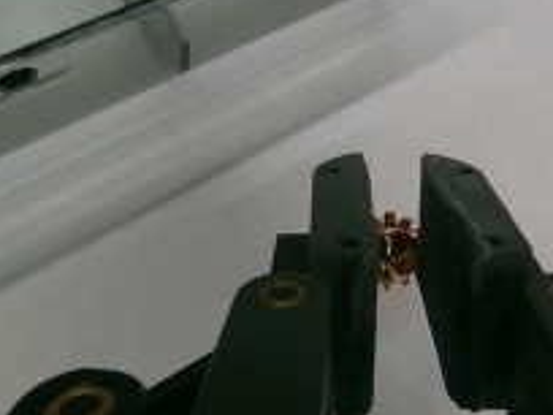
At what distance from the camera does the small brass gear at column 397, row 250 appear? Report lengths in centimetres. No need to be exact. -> I'd estimate 10 cm.
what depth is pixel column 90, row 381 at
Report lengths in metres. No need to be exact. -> About 0.06 m.
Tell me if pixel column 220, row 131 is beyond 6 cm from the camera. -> Yes.
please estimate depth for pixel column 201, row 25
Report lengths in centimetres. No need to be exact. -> 11 cm, roughly.
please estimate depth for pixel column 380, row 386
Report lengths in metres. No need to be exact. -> The depth is 0.13 m.
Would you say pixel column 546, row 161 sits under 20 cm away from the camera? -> Yes.
